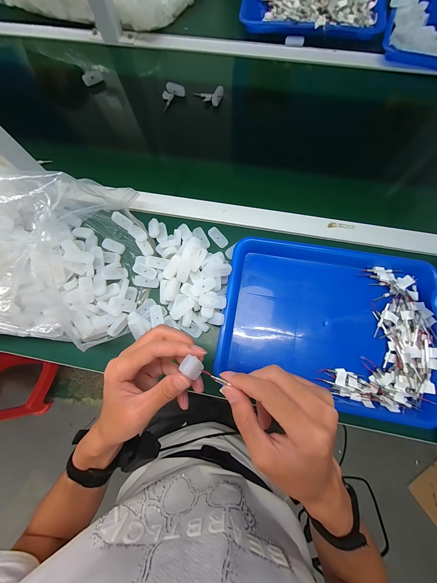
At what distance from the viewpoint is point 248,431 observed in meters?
0.194

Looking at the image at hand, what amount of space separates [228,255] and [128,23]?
65.1 centimetres

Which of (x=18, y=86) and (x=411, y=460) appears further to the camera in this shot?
(x=18, y=86)

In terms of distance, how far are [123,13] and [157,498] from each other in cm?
96.2

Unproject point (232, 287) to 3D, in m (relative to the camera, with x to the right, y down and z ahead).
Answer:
(0.022, -0.007, 0.359)

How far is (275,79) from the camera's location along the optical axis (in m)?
0.882

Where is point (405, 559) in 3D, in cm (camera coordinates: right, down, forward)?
(63.1, 90.4, 75.5)

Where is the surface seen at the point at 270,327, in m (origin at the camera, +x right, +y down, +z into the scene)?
(0.084, 0.058, 0.365)

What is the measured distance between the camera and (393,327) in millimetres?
349

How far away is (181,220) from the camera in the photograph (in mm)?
405

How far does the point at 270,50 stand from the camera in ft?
1.769

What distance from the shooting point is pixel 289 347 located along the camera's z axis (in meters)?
0.356

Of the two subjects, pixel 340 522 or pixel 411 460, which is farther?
pixel 411 460

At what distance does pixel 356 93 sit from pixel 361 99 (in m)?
0.029

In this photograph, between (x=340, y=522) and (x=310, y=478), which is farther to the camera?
(x=340, y=522)

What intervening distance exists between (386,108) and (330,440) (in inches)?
45.36

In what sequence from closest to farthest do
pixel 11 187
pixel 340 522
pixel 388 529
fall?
pixel 340 522, pixel 11 187, pixel 388 529

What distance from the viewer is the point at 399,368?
331 mm

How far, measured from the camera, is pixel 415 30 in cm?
48.8

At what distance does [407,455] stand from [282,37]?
1338mm

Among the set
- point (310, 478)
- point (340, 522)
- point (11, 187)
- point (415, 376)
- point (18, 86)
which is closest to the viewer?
point (310, 478)

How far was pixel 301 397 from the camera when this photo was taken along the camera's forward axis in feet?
0.622

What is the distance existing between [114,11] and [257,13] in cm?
33.6
